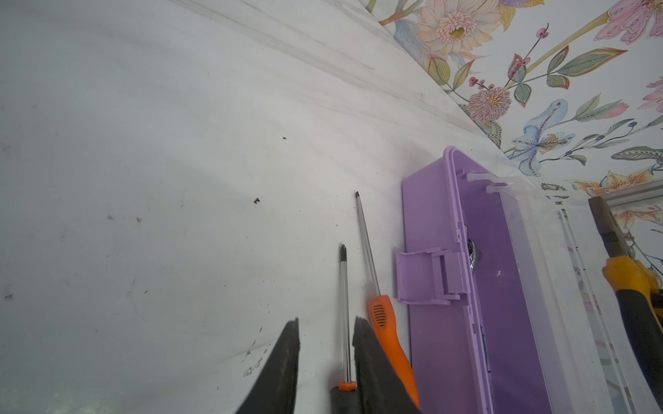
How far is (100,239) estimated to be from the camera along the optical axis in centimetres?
13.3

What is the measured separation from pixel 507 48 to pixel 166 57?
55.9cm

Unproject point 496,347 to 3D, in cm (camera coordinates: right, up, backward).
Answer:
(20.3, -16.1, -29.2)

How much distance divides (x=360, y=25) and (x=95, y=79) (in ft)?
1.178

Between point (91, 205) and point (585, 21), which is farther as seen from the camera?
point (585, 21)

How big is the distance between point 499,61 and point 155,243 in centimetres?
61.6

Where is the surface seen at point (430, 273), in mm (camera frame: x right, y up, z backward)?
(95, -59, -227)

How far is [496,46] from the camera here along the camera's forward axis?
44.0cm

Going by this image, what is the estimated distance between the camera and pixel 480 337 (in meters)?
0.183

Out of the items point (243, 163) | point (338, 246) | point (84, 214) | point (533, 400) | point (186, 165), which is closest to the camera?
point (84, 214)

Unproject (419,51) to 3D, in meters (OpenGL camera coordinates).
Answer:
(0.181, 0.301, -0.477)

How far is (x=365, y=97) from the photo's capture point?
32.0 centimetres

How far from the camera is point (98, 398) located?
117 millimetres

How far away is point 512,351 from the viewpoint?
0.912ft

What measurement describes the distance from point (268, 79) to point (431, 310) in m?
0.266

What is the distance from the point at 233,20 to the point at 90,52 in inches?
5.05

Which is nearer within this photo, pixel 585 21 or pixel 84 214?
pixel 84 214

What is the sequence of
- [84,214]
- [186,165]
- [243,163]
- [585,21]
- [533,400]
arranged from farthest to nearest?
[585,21], [533,400], [243,163], [186,165], [84,214]

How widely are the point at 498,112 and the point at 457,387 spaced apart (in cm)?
57.0

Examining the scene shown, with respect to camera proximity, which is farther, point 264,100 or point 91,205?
point 264,100

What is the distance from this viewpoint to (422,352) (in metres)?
0.221

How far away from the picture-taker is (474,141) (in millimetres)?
491

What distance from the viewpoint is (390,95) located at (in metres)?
0.359
